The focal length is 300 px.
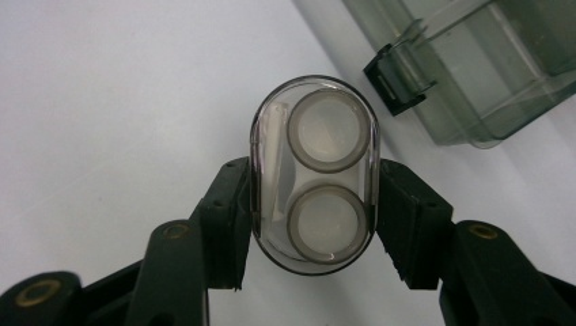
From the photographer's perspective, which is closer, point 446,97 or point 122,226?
point 446,97

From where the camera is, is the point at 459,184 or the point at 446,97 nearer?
the point at 446,97

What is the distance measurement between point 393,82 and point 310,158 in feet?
0.214

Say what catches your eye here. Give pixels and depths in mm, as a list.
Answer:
- case [313, 174]: 79 mm
- box [476, 61]: 142 mm

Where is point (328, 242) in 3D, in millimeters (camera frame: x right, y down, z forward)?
(11, 21, 79)

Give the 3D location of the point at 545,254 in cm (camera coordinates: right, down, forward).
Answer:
(12.3, 4.4, 14.0)

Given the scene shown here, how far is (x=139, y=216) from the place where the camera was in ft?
0.459

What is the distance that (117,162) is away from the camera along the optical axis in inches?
5.54

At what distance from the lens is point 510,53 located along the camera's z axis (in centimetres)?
14.2

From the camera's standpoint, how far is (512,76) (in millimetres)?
142

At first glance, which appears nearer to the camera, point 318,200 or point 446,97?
point 318,200

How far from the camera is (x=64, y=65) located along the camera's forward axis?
14.2 cm

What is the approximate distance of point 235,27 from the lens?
14.3cm

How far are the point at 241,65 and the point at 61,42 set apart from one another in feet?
0.289

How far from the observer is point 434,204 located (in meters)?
0.068

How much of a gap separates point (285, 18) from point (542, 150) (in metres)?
0.140

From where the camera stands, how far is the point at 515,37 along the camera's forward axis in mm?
141

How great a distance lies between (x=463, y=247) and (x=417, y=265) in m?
0.013
